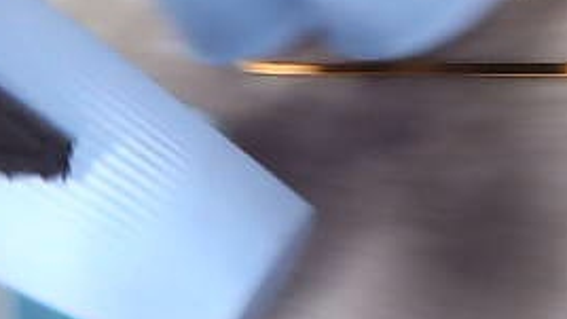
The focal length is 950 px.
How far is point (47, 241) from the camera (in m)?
0.24
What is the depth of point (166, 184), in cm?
24.0
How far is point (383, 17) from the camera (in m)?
0.34
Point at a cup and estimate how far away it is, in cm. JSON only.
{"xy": [166, 239], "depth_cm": 24.0}
